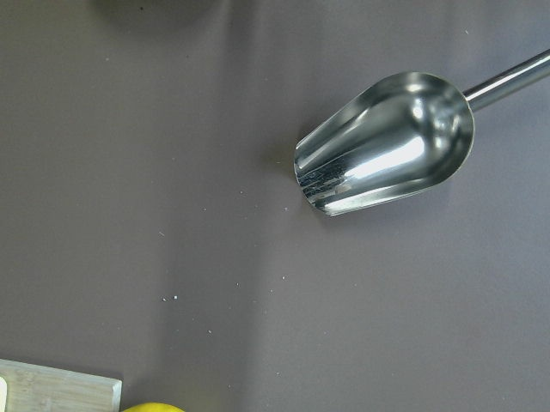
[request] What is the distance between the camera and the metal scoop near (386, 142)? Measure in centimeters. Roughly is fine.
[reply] roughly 33 cm
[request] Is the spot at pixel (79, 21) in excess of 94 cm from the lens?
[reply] nope
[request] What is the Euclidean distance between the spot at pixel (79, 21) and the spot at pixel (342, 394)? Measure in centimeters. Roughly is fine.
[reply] roughly 43 cm
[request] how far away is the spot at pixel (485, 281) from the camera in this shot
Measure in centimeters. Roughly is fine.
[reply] roughly 35 cm
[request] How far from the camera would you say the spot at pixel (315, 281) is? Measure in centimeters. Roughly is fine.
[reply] roughly 36 cm
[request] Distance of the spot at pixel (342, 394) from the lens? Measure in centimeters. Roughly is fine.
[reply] roughly 36 cm
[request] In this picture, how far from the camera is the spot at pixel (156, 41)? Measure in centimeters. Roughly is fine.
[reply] roughly 37 cm
